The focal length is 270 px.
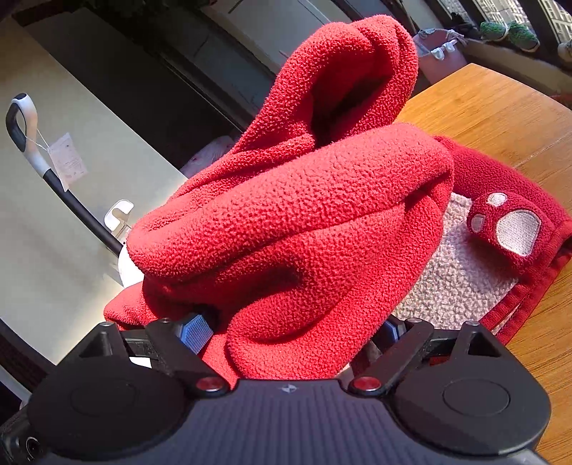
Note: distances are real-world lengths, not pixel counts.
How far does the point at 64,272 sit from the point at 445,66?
2.00m

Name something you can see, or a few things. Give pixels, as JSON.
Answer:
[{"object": "tagged black-and-white handle", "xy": [25, 121]}]

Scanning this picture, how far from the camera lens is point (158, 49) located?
3.760 feet

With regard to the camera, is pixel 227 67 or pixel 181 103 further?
pixel 227 67

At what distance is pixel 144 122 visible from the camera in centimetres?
150.8

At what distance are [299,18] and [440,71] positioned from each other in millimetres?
1187

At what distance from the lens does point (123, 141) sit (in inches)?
29.23

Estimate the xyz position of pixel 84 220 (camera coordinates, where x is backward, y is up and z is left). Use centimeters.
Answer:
(-44.2, 4.8, 42.5)

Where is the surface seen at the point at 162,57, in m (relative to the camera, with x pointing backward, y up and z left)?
(-1.175, 1.100, 0.740)

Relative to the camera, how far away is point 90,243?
57.8cm

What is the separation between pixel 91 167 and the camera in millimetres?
633

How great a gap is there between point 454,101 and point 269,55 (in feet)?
7.10

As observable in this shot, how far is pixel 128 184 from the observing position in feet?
2.36

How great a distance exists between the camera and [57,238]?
506 mm

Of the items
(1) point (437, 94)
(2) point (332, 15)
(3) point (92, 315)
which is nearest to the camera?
(1) point (437, 94)

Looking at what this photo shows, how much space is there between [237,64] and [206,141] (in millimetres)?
793

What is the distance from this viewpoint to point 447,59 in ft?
3.60

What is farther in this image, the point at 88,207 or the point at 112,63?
the point at 112,63
